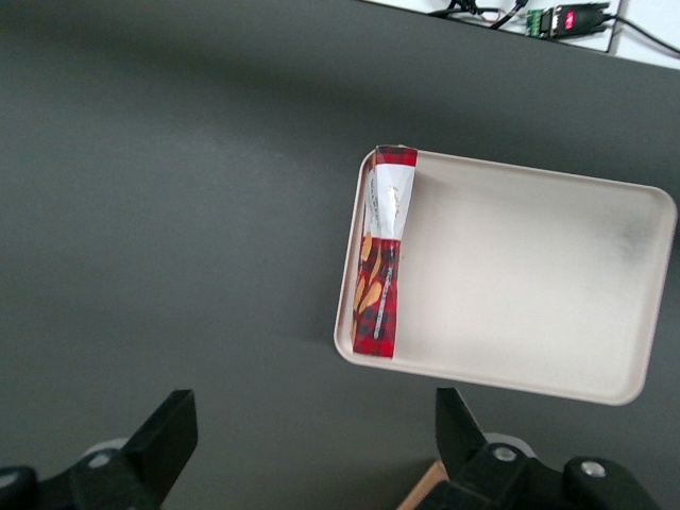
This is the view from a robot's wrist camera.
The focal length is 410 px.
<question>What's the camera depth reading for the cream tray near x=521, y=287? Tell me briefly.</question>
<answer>The cream tray near x=521, y=287 is at a depth of 502 mm.</answer>
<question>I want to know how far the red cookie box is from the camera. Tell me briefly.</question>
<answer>The distance from the camera to the red cookie box is 405 mm.</answer>
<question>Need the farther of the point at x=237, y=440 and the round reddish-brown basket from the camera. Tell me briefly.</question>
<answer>I can't spot any round reddish-brown basket.</answer>
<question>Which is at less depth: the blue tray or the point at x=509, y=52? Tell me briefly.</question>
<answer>No blue tray in view, so I can't say.</answer>
